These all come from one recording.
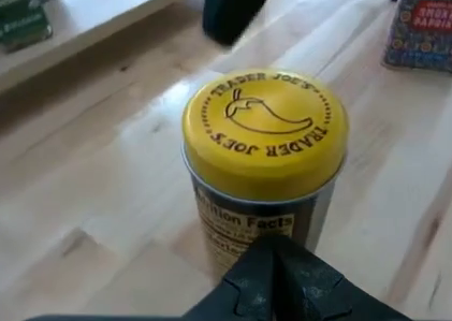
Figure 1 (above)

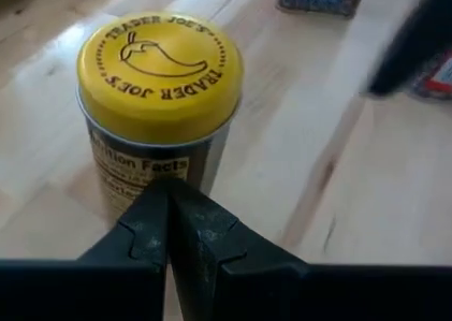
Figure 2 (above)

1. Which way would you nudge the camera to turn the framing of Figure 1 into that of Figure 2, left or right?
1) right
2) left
1
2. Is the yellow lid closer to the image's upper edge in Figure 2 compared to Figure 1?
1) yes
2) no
1
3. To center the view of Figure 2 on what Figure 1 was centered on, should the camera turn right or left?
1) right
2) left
2
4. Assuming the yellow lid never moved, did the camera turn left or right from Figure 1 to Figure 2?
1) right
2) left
1
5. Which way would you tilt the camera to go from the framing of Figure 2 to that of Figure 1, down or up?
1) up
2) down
1
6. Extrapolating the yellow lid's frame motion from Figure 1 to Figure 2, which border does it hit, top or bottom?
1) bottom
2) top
2
